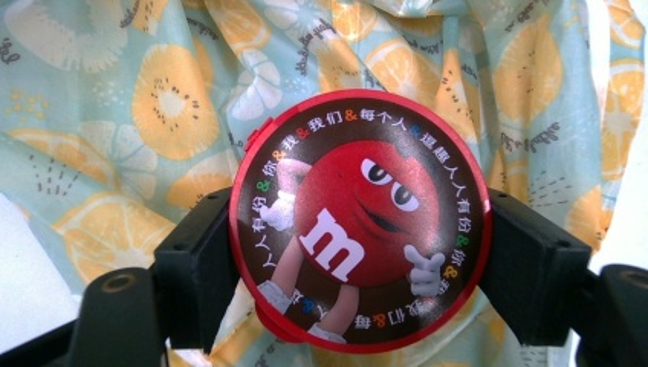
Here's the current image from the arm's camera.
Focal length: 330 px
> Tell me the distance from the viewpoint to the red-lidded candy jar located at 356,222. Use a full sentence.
The photo places the red-lidded candy jar located at 356,222 at a depth of 8.1 cm.
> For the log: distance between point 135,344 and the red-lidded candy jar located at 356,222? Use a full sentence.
The distance of point 135,344 from the red-lidded candy jar located at 356,222 is about 5.0 cm.
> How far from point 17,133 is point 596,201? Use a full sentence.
The direct distance between point 596,201 and point 17,133 works out to 21.7 cm.
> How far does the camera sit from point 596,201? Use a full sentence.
Point 596,201 lies at roughly 12.4 cm from the camera.
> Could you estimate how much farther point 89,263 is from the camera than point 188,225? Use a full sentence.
Along the depth axis, point 89,263 lies beyond point 188,225 by 4.0 cm.
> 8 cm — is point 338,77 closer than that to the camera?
no
